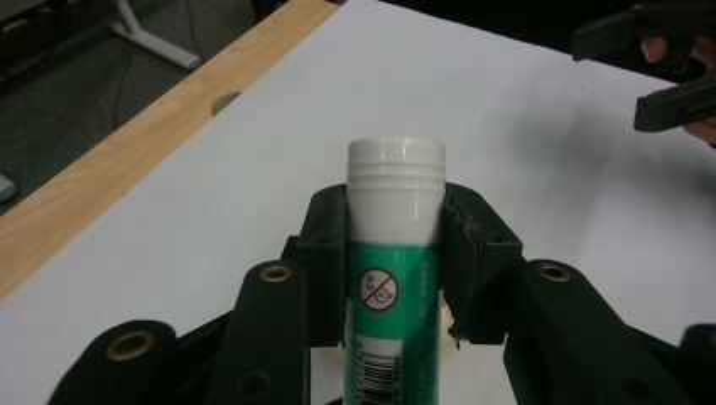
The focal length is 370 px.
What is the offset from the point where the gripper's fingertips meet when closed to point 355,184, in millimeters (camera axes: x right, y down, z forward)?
(-10, -12, -22)

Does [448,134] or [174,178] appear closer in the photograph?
[174,178]

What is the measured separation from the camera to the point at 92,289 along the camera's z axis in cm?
26.8

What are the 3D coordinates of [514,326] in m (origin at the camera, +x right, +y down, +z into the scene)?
(0.031, 0.025, 0.074)

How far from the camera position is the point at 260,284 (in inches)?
2.70

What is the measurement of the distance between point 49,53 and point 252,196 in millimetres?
1790

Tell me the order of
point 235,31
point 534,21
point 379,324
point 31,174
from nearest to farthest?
point 379,324 → point 534,21 → point 31,174 → point 235,31

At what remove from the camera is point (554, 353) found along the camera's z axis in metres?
0.056

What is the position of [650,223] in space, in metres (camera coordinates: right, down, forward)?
(0.243, 0.017, 0.302)

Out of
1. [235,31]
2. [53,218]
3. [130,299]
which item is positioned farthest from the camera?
[235,31]

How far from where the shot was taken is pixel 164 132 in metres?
0.389

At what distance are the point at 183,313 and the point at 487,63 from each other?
40.1cm

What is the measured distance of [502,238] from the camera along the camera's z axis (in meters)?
0.076

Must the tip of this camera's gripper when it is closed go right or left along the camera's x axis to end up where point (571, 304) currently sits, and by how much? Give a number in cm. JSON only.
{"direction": "right", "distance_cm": 2.7}

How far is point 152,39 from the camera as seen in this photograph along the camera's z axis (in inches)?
58.59

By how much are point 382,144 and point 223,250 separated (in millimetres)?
231

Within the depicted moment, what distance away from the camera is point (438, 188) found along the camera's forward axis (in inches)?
3.65

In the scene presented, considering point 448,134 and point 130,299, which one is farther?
point 448,134

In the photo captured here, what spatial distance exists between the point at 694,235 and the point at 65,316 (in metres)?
0.485

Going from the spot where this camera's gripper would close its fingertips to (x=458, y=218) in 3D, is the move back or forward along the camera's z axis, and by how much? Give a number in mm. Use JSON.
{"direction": "back", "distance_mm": 29}

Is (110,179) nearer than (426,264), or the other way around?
(426,264)

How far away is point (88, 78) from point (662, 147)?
177.1 centimetres

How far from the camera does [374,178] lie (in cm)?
8.9

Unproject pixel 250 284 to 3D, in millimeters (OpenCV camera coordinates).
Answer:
(-20, 15, 69)

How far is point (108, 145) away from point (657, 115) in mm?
461

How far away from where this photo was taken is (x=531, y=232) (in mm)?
297

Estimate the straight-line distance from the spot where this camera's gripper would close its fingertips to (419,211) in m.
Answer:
0.025
